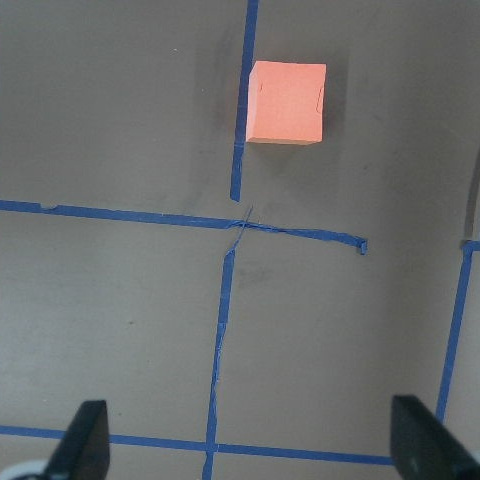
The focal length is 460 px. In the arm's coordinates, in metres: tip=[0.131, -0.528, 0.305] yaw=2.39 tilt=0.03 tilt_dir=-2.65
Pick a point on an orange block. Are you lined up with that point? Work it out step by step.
Orange block: pixel (284, 90)
Where the gripper would land: (224, 275)
Gap right in the picture ≈ 0.052 m
Gap up in the picture ≈ 0.164 m
Picture right, in the arm's axes = (cos(yaw), sin(yaw)) = (cos(2.39), sin(2.39)) = (-0.731, 0.683)
Picture up, in the arm's axes = (-sin(yaw), cos(yaw)) = (-0.683, -0.731)
Move = gap right · picture right + gap up · picture up = 0.052 · (-0.731, 0.683) + 0.164 · (-0.683, -0.731) = (-0.150, -0.084) m
Goal = tip + move = (0.131, -0.528) + (-0.150, -0.084) = (-0.019, -0.612) m
Distance to move = √((-0.150)² + (-0.084)²) = 0.172 m
Lined up (within 0.02 m)? 0.172 ≥ 0.02, so no
